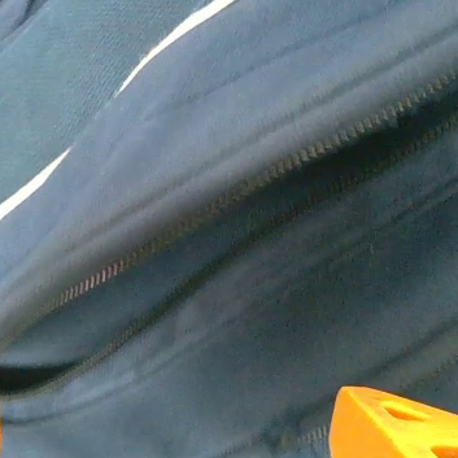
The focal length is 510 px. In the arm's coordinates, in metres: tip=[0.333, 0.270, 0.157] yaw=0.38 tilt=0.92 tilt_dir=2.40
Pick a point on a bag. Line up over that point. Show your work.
Bag: pixel (258, 292)
Spot straight below the gripper: (262, 410)
Offset right in the image: about 0.006 m
Offset up in the image: about 0.029 m
Image right, in the arm's axes = (cos(yaw), sin(yaw)) = (cos(0.38), sin(0.38)) = (0.929, 0.371)
Image up, in the arm's axes = (-sin(yaw), cos(yaw)) = (-0.371, 0.929)
Move = offset right * image right + offset up * image up = 0.006 * (0.929, 0.371) + 0.029 * (-0.371, 0.929) = (-0.005, 0.029) m
Target = tip + move = (0.333, 0.270) + (-0.005, 0.029) = (0.328, 0.299) m
Length of the move = sqrt((-0.005)^2 + 0.029^2) = 0.029 m
Already lined up (within 0.02 m)? 0.029 >= 0.02, so no
